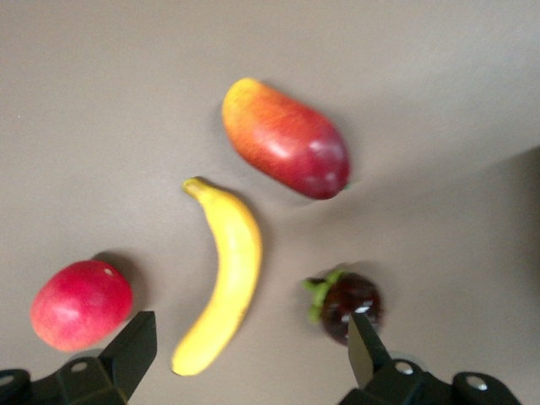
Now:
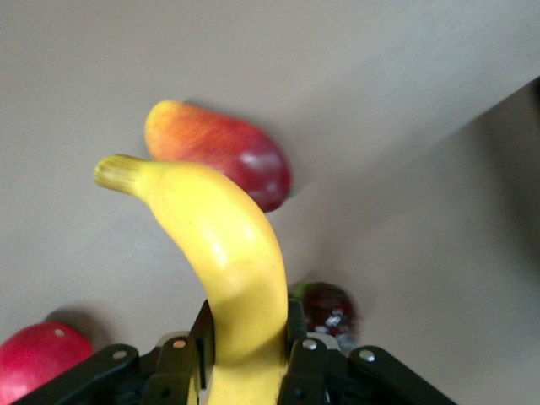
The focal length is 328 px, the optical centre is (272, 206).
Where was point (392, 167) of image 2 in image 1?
[442, 180]
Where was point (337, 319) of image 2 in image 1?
[366, 309]
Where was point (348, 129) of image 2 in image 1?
[408, 136]
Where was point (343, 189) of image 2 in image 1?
[392, 191]
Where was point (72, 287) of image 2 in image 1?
[122, 233]
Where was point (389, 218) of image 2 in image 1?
[428, 227]
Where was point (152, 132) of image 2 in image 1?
[232, 105]
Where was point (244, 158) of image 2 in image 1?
[313, 146]
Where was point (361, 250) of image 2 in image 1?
[396, 251]
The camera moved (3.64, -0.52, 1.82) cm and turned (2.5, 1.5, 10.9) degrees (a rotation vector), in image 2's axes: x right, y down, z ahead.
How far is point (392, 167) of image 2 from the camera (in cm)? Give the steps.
In image 1: (442, 180)
Lens distortion: small
Corrected for the turn = (442, 180) rotated by (-2.5, -1.5, -10.9) degrees = (424, 164)
Shift in x = 424 − 392 = 32 px
Pixels from centre = 424 − 272 = 152 px
Depth = (focal length × move right − pixels from centre × move ahead) ÷ shift = (328 × 3.64 − 152 × 1.82) ÷ 32 = (1193.92 − 276.64) ÷ 32 = 917.28 ÷ 32 = 28.7 cm
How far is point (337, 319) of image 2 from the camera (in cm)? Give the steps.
In image 1: (366, 309)
Lens distortion: small
Corrected for the turn = (366, 309) rotated by (-2.5, -1.5, -10.9) degrees = (377, 305)
Shift in x = 377 − 337 = 40 px
Pixels from centre = 377 − 272 = 105 px
Depth = (focal length × move right − pixels from centre × move ahead) ÷ shift = (328 × 3.64 − 105 × 1.82) ÷ 40 = (1193.92 − 191.1) ÷ 40 = 1002.82 ÷ 40 = 25.1 cm
